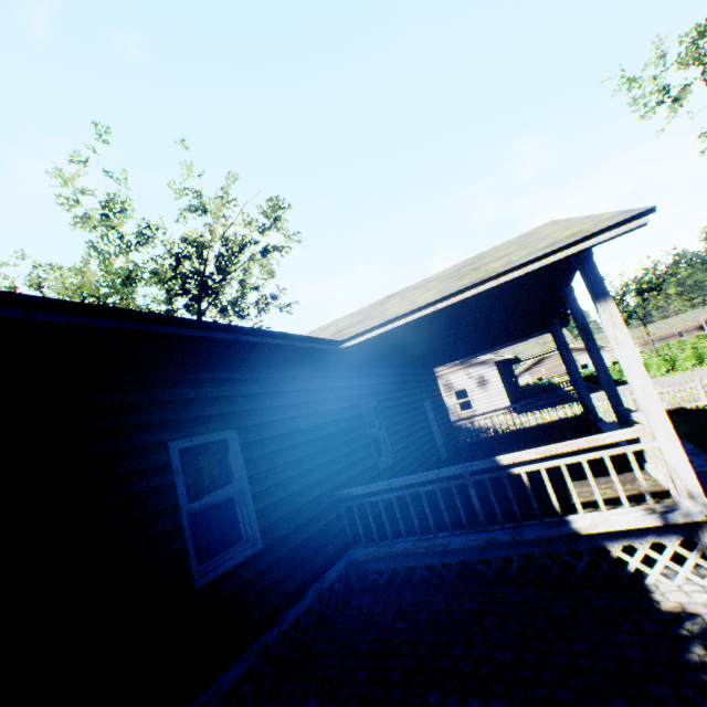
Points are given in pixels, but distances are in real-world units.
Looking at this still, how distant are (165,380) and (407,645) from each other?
4356 mm

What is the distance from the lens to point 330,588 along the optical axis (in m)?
5.65

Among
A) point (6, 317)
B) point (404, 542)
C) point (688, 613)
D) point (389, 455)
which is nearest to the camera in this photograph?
point (6, 317)

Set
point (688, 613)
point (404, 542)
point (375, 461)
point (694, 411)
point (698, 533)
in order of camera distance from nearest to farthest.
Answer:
point (688, 613)
point (698, 533)
point (404, 542)
point (375, 461)
point (694, 411)

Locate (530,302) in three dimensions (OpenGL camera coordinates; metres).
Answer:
(3.72, 1.08, -7.42)

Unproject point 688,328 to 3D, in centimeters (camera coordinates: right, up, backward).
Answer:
(7054, 523, -7438)

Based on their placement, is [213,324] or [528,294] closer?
[213,324]

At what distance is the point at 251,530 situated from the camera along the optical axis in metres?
4.66

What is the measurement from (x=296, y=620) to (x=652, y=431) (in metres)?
5.28

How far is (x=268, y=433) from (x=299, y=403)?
106cm

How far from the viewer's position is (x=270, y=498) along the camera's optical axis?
508cm

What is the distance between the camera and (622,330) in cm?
455

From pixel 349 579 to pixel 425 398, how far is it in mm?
8050

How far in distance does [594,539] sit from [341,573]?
12.6ft

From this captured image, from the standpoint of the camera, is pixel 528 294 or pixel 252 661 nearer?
pixel 252 661

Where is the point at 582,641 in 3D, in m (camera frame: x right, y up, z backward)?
(2.41, -3.02, -3.71)

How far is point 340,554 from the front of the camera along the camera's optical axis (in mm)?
5996

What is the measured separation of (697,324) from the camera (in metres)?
73.8

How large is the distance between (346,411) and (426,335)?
7.96 ft

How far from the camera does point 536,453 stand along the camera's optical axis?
498cm

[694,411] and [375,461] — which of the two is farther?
[694,411]

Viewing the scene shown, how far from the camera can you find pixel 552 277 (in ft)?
19.4

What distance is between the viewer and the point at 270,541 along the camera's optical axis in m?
4.82
